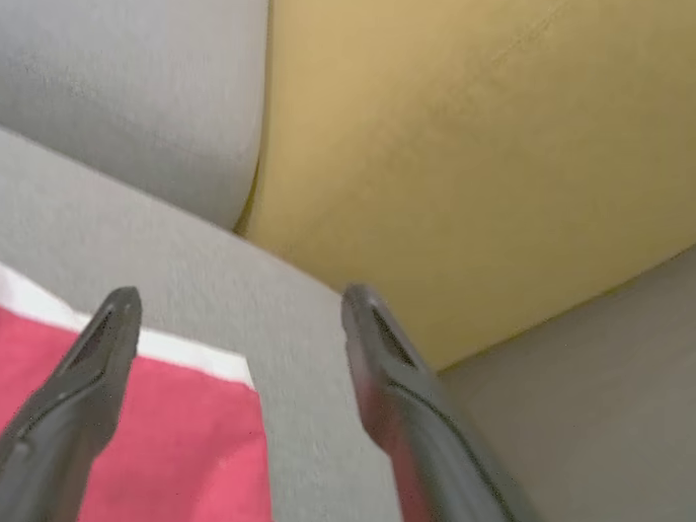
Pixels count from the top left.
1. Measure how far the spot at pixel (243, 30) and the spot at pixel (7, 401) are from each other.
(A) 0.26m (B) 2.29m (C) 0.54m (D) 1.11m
(C)
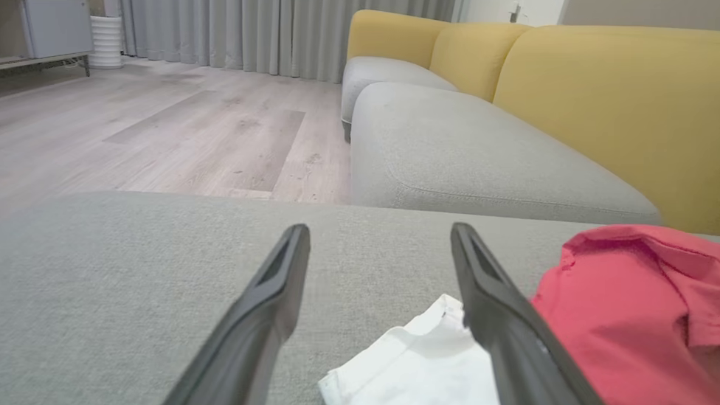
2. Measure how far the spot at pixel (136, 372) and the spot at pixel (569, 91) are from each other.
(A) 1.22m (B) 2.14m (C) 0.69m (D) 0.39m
(A)
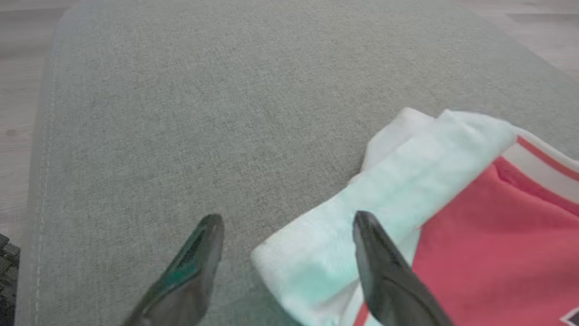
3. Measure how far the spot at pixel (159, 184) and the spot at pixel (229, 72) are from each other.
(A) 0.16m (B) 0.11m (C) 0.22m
(B)
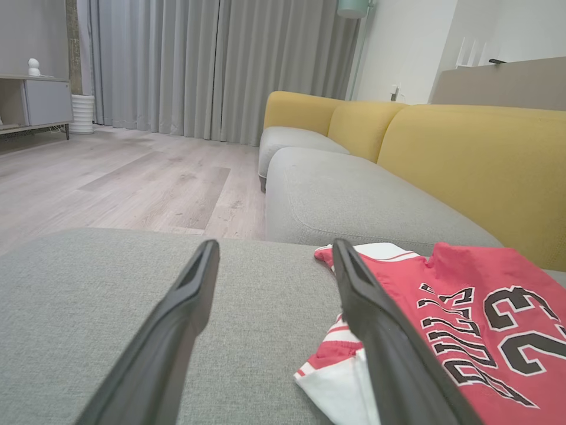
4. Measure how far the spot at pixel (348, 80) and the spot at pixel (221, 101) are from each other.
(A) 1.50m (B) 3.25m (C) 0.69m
(A)
